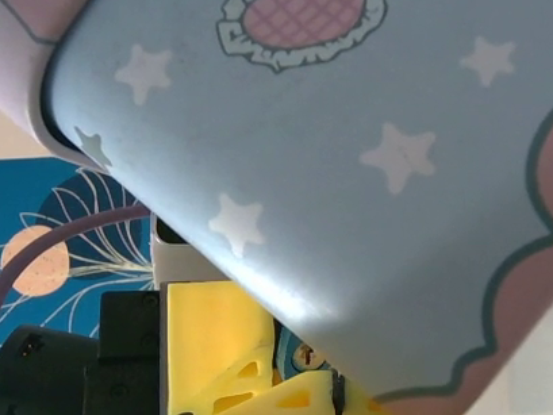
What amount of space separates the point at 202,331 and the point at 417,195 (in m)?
0.093

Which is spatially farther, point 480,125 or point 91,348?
point 91,348

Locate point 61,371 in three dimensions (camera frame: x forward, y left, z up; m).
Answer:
(0.244, 0.094, -0.072)

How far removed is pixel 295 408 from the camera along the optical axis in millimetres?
78

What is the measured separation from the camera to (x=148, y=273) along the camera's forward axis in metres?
0.805

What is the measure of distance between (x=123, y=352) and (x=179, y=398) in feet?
0.201

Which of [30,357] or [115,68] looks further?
[30,357]

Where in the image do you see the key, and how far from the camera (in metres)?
[337, 391], 0.082 metres

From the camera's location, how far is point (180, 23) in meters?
0.062

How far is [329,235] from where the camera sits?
0.180 ft

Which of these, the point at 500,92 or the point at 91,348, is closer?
the point at 500,92

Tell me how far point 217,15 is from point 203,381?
94mm

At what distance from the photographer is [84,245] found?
0.821 meters

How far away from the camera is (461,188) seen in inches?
1.99

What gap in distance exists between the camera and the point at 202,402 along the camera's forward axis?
128 mm

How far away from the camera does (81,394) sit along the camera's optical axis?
24.1cm

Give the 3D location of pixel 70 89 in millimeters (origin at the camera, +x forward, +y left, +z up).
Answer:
(69, 25, 15)

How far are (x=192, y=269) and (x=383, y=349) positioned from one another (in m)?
0.166
